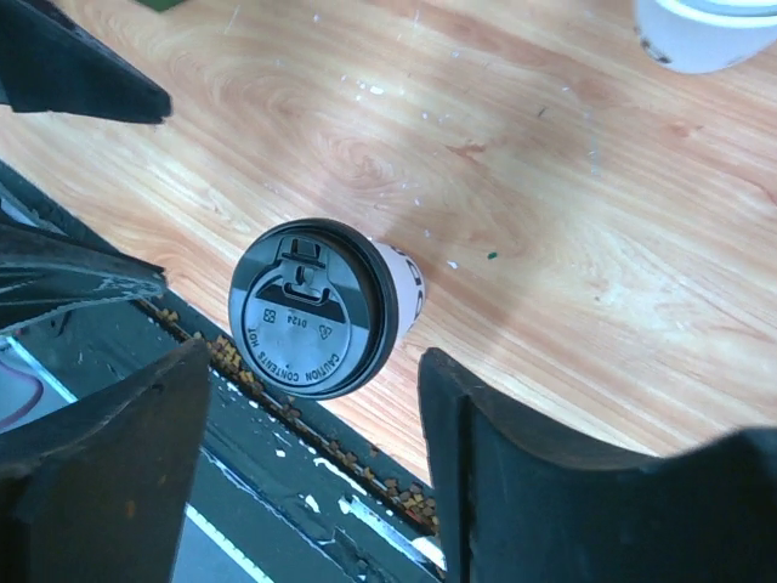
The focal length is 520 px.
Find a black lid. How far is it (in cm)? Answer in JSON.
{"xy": [311, 300], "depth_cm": 24.4}
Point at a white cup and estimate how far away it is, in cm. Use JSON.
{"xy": [684, 47], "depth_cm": 22.9}
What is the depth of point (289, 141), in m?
0.376
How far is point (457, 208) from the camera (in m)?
0.329
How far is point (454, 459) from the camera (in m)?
0.103
